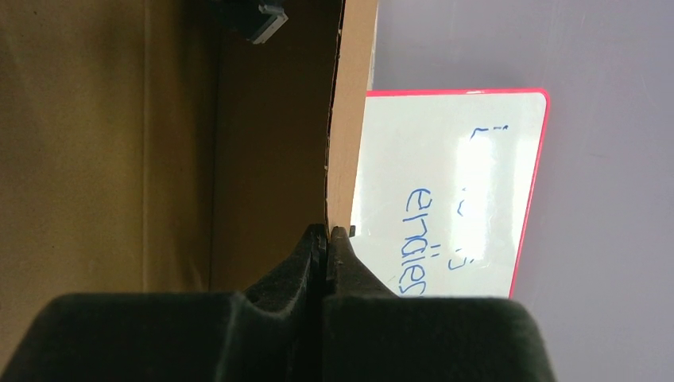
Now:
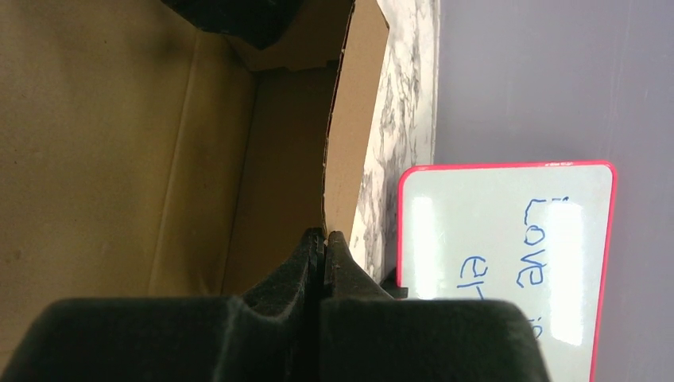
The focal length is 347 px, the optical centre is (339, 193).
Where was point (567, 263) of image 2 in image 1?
[501, 191]
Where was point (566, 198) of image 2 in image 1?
[506, 127]
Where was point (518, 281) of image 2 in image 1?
[459, 211]
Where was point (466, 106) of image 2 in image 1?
[408, 28]
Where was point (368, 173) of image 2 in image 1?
hidden
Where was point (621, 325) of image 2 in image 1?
[538, 244]
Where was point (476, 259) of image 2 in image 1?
[421, 192]
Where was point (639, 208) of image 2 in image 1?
[564, 135]
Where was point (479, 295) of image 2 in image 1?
[423, 227]
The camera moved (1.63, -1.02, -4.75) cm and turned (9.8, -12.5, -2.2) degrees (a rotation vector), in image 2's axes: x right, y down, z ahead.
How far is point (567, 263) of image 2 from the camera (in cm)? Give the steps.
In image 1: (501, 191)
Lens distortion: small
Without the rotation = (501, 191) rotated by (-9.8, 12.5, 2.2) degrees = (608, 264)
Disparity in x = 608 - 567 = 41 px
Pixels from centre = 608 - 339 = 269 px
Depth = (focal length * move right - pixels from centre * move ahead) / disparity = (347 * 1.63 - 269 * (-4.75)) / 41 = (565.61 - (-1277.75)) / 41 = 1843.36 / 41 = 45.0 cm
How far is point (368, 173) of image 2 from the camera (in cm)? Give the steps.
In image 1: hidden, so can't triangulate
Estimated depth ≈ 37.6 cm
